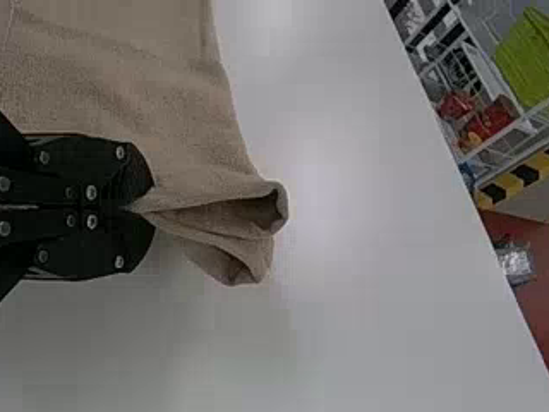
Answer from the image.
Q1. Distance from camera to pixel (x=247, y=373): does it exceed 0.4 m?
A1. No.

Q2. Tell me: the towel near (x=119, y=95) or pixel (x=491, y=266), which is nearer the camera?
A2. towel near (x=119, y=95)

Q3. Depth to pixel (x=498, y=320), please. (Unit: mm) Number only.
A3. 380

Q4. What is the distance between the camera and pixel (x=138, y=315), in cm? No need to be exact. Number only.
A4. 22

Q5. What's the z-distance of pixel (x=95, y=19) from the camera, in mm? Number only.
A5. 300

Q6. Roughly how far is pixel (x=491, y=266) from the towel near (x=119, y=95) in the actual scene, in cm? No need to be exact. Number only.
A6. 42

